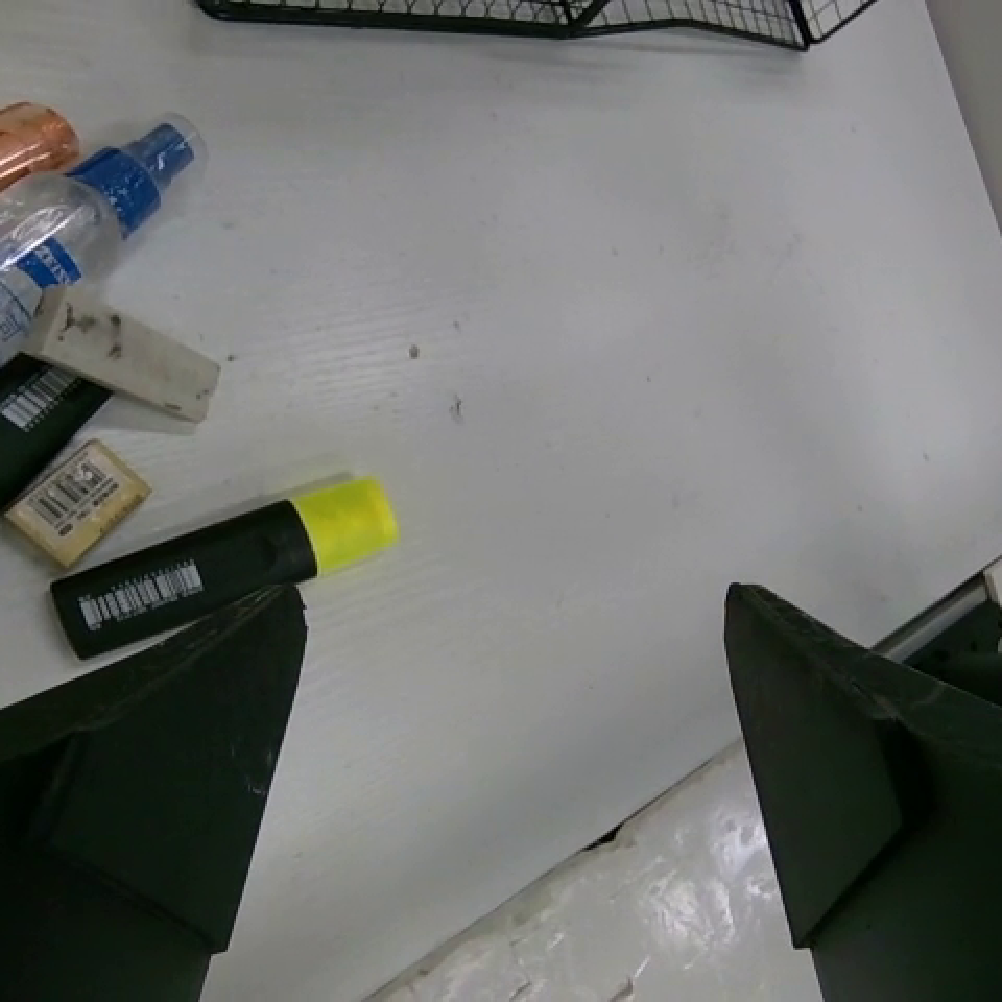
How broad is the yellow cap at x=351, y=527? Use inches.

Around 1.1 in.

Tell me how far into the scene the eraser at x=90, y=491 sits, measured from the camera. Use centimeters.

Around 23.0 cm.

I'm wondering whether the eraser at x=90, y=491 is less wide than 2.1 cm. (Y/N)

N.

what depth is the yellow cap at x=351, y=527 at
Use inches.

Around 10.7 in.

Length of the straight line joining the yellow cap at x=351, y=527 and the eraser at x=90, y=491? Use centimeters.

Around 7.8 cm.

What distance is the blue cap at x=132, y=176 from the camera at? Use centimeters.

Around 24.4 cm.

